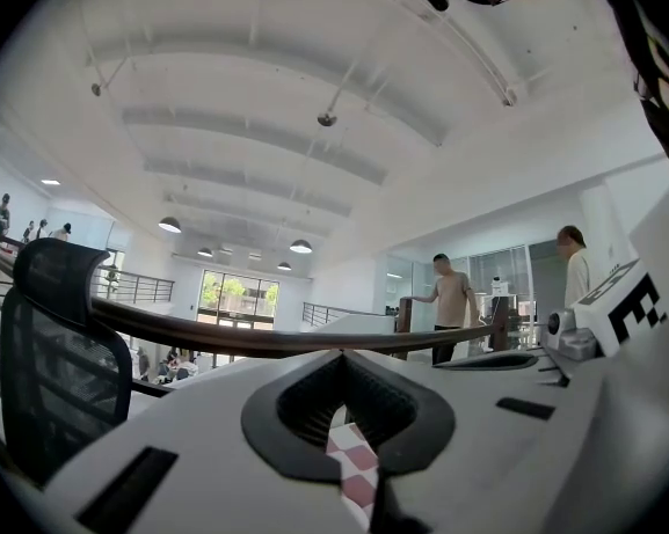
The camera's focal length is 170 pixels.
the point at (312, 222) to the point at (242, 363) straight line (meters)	4.48
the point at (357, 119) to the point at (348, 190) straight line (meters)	1.81
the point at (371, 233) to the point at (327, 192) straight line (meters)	1.54
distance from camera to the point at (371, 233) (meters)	3.68
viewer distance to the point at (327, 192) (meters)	4.13
